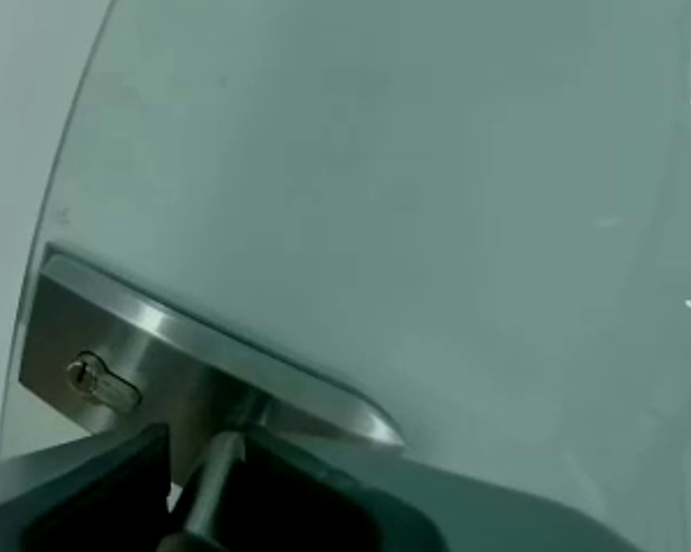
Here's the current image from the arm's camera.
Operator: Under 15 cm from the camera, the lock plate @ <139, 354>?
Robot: yes
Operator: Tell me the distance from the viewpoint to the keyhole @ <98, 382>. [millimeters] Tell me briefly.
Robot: From the viewpoint of this photo, the keyhole @ <98, 382> is 112 mm away.
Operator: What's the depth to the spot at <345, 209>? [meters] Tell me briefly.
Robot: The estimated depth of the spot at <345, 209> from the camera is 0.12 m.
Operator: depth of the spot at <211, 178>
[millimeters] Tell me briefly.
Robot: The spot at <211, 178> appears at a camera distance of 117 mm.
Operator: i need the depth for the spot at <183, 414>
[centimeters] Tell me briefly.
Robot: In camera coordinates, the spot at <183, 414> has a depth of 12 cm.
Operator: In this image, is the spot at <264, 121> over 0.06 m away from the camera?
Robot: yes
